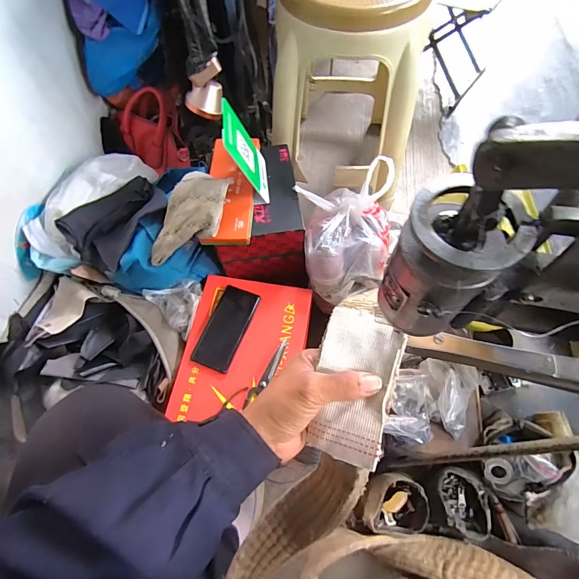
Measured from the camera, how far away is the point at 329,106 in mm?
1034

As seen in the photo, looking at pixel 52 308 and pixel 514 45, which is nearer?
pixel 52 308

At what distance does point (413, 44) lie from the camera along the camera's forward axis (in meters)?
0.594

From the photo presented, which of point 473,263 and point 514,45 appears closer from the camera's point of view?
point 473,263

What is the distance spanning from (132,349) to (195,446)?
0.400 m

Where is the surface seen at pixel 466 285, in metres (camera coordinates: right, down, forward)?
(0.096, -0.002, 0.193)

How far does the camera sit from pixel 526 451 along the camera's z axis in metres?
0.454

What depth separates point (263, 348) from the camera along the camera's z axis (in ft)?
2.129

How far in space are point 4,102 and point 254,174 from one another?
0.444 metres

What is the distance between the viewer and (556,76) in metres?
1.122

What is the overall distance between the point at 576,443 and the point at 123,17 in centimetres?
94.8

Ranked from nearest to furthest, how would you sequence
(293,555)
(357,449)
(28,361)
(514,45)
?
(357,449) → (293,555) → (28,361) → (514,45)

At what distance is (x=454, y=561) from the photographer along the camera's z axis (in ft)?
1.934

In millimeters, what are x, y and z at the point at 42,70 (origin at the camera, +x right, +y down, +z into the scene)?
(-462, -409, 654)

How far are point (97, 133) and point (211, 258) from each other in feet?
1.394

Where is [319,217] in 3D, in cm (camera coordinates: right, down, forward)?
(5.9, -14.4, 70.9)

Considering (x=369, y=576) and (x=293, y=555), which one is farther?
(x=369, y=576)

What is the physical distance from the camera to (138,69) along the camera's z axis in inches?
28.98

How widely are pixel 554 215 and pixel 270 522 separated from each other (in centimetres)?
50.9

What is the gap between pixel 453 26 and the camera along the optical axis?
3.118 feet

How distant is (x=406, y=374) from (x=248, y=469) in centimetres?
41.8

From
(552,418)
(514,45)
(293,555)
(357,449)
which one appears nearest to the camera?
(357,449)

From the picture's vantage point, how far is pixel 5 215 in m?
0.622
